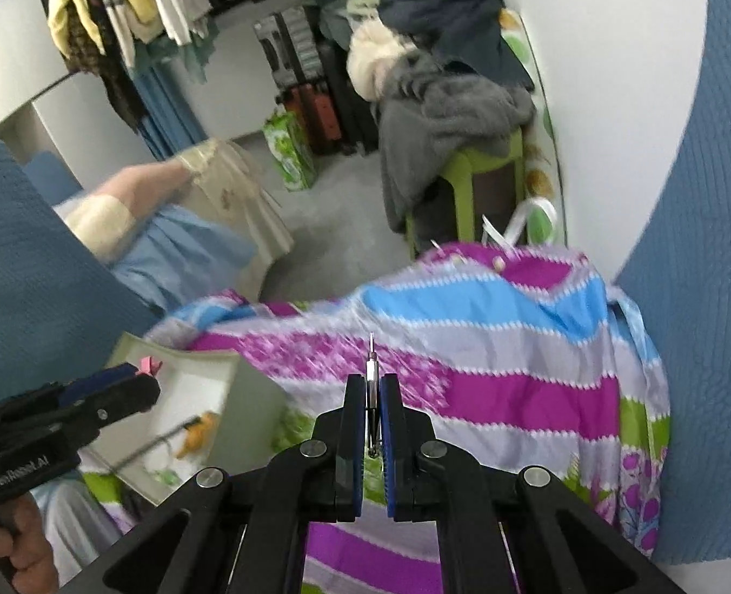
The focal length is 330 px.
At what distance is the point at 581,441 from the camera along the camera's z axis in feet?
0.879

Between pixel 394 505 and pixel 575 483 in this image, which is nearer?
pixel 394 505

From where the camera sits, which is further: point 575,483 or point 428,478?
point 575,483

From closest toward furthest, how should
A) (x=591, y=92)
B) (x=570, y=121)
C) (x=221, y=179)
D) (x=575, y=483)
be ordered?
(x=575, y=483)
(x=591, y=92)
(x=570, y=121)
(x=221, y=179)

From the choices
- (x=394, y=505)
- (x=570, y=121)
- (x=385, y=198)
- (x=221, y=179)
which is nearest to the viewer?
(x=394, y=505)

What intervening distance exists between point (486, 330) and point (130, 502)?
0.496 metres

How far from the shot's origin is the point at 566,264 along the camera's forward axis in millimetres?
383

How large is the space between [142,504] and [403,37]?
1256mm

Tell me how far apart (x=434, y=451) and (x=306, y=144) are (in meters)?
1.652

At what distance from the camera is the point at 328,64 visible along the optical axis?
4.009 feet

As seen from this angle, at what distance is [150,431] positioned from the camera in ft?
1.329

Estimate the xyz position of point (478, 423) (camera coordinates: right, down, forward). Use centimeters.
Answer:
(11.7, 13.2, 31.5)

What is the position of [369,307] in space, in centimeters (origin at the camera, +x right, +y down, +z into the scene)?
(0.5, 1.4, 43.2)

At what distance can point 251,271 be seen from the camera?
0.925 m

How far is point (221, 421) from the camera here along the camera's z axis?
27.3cm

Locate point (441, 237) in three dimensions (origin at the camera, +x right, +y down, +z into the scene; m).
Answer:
(0.232, -0.183, 0.990)

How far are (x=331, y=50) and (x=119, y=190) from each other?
1.148m

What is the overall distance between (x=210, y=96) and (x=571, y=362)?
2.646 meters

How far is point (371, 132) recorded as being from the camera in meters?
1.495

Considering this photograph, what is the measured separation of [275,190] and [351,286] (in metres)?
0.847

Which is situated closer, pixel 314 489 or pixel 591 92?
pixel 314 489

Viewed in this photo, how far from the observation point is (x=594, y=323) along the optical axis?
0.315 meters

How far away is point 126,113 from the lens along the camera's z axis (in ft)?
4.004
